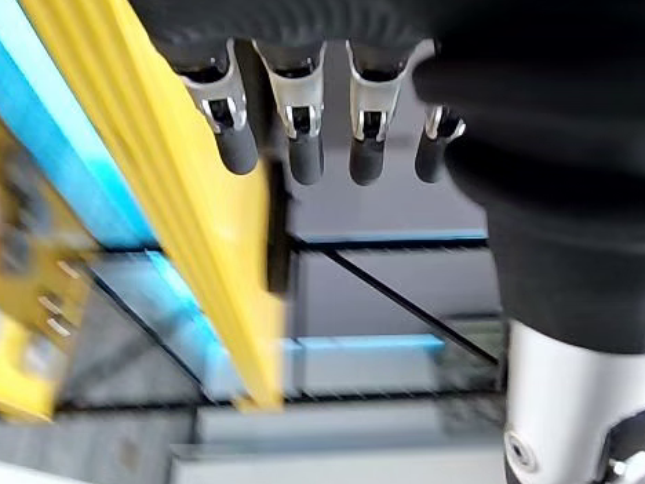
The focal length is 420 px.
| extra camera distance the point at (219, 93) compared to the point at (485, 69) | 79 mm. |
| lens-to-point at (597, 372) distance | 65 mm. |
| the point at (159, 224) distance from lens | 424 mm. |
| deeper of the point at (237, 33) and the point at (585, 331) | The point at (237, 33). |
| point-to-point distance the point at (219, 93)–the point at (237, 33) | 54 mm. |
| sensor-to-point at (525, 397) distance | 81 mm. |
